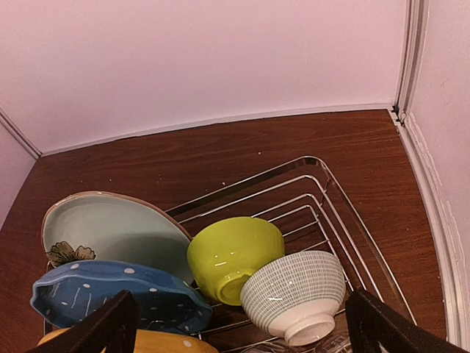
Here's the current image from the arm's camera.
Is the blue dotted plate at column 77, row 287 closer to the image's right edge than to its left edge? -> no
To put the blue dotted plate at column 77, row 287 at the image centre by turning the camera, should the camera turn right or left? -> left
